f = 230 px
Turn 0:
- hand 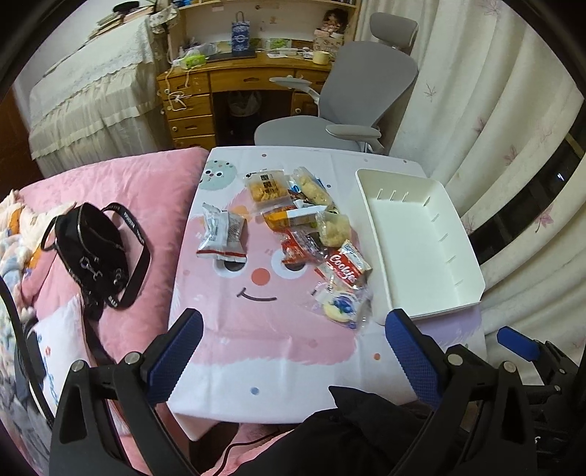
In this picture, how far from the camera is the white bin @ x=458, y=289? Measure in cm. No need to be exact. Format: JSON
{"value_cm": 40}
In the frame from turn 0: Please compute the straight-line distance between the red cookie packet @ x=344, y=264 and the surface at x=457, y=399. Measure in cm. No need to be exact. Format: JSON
{"value_cm": 35}
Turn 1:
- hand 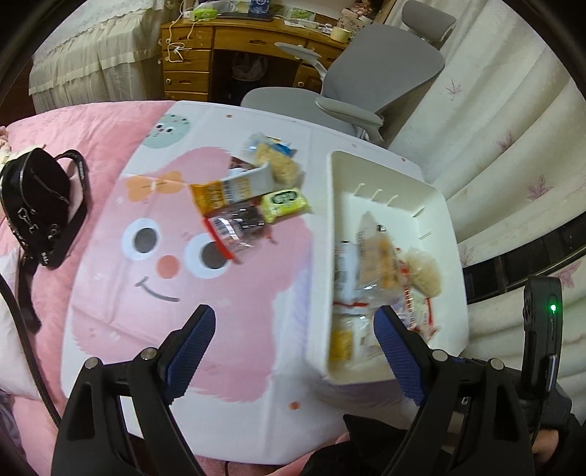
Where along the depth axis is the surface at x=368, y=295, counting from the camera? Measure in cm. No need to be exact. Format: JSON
{"value_cm": 27}
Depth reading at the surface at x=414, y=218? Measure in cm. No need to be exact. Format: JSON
{"value_cm": 43}
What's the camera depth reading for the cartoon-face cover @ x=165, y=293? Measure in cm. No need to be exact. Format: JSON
{"value_cm": 26}
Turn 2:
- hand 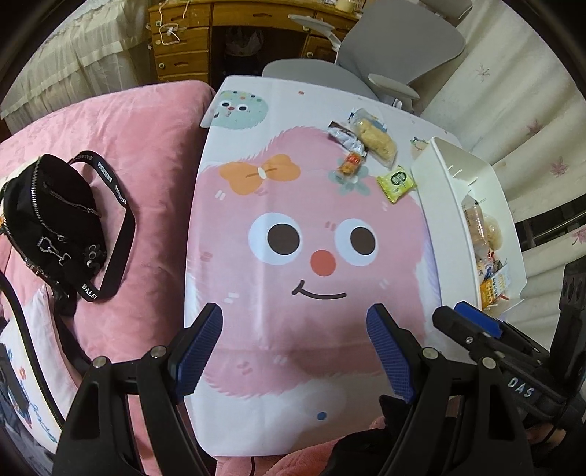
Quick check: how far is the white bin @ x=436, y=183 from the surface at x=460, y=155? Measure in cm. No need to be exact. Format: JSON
{"value_cm": 14}
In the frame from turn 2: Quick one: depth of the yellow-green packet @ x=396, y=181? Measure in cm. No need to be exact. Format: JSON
{"value_cm": 34}
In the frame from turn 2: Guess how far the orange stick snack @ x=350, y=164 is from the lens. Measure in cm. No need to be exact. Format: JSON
{"value_cm": 33}
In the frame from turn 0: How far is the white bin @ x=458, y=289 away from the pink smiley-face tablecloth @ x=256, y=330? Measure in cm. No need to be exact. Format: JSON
{"value_cm": 44}
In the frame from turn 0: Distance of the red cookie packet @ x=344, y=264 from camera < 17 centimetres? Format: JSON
{"value": false}
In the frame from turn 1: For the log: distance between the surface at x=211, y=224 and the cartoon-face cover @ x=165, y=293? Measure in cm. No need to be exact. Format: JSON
{"value_cm": 12}
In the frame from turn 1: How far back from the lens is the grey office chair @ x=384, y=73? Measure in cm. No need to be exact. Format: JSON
{"value_cm": 60}
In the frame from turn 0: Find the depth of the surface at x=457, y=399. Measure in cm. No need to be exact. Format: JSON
{"value_cm": 4}
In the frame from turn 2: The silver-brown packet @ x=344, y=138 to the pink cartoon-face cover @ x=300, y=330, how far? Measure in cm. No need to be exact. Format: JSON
{"value_cm": 30}
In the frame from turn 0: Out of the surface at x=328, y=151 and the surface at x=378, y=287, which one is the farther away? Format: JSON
{"value": "surface at x=328, y=151"}
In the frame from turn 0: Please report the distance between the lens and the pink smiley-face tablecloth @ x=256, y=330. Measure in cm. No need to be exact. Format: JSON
{"value_cm": 35}
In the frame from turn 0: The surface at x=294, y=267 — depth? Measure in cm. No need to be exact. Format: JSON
{"value_cm": 42}
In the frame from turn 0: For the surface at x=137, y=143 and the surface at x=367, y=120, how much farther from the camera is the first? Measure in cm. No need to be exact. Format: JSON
{"value_cm": 37}
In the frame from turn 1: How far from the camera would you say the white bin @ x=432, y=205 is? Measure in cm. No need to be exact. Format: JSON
{"value_cm": 38}
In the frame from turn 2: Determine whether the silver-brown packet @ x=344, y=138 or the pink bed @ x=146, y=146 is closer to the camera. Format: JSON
{"value": "silver-brown packet"}
